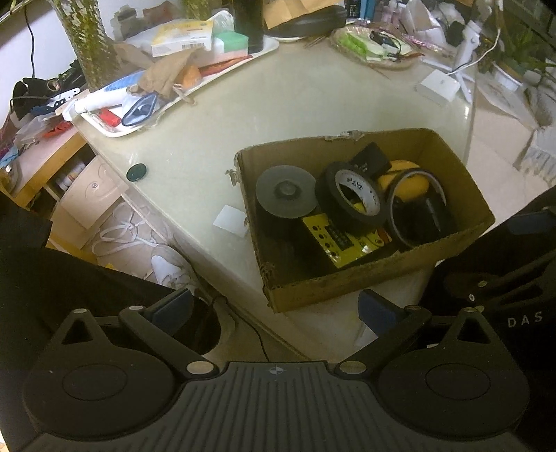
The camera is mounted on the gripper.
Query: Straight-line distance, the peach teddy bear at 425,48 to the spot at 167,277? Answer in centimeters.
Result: no peach teddy bear in view
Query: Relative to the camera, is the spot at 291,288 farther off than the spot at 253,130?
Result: nope
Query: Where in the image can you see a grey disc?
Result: 286,191
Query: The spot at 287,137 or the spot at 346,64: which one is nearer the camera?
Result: the spot at 287,137
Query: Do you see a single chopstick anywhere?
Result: nope
